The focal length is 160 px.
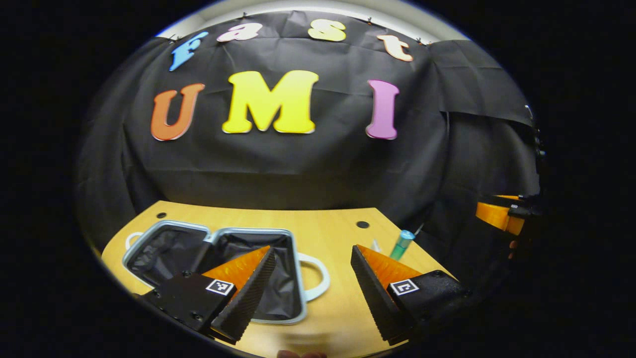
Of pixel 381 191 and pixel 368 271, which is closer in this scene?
pixel 368 271

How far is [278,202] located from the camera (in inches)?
24.32

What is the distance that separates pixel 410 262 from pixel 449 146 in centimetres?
66.4

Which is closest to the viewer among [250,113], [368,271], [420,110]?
[368,271]

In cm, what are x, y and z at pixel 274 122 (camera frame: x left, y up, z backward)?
(15.3, 24.1, -51.8)

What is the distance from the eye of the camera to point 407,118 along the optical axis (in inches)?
23.00

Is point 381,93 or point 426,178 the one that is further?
point 426,178

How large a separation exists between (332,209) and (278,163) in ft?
1.049

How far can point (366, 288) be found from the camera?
82mm

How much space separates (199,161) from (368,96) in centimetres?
75.4

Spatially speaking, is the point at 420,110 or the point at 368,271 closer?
the point at 368,271

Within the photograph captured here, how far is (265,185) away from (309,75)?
521 millimetres

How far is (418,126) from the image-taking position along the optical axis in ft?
1.962

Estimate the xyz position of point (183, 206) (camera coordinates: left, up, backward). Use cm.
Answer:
(57.7, -12.5, -49.1)

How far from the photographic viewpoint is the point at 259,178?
0.570 m

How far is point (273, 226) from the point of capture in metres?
0.500

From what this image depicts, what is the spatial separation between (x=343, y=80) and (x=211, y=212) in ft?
2.609

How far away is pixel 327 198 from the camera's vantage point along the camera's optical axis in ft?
2.139

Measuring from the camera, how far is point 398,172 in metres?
0.662

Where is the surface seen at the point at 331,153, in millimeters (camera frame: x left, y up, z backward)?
(-53, 117, -588)

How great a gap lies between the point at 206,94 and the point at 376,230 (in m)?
0.898

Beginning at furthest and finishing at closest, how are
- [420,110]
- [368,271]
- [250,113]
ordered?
[420,110] > [250,113] > [368,271]

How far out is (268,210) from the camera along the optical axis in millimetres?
602
